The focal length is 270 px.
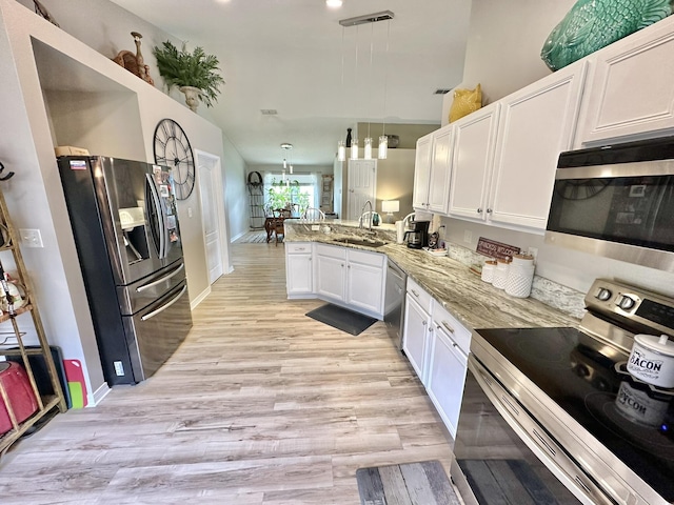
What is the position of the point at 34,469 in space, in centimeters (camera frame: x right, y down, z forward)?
(-168, 121, 150)

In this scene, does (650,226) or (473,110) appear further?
(473,110)

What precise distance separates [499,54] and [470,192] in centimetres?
107

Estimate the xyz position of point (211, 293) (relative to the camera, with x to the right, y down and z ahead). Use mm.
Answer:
(-1899, 612, 4094)

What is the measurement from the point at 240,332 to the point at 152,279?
42.2 inches

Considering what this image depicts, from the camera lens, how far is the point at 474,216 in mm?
1881

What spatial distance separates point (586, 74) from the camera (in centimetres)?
112

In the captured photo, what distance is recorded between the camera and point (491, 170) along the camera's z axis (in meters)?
1.71

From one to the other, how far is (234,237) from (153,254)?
6508 mm

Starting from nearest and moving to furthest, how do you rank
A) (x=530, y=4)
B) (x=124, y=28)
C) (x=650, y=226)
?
(x=650, y=226) → (x=530, y=4) → (x=124, y=28)

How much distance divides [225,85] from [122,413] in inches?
208

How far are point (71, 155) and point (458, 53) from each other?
4.49 meters

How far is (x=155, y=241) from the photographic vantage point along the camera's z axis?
88.4 inches

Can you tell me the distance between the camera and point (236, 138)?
25.7ft

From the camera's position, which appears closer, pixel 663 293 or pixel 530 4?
pixel 663 293

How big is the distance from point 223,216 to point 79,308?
10.1 feet

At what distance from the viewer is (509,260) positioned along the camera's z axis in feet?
6.08

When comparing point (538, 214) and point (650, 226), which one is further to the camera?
point (538, 214)

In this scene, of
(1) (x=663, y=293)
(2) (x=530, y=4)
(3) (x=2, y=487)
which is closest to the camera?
(1) (x=663, y=293)

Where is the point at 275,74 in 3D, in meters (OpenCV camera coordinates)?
(-1.05, -3.06, 4.64)

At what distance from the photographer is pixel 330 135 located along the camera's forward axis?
7.75 meters

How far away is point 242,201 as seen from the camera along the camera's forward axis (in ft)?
32.2

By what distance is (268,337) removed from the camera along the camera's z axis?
2.86 m
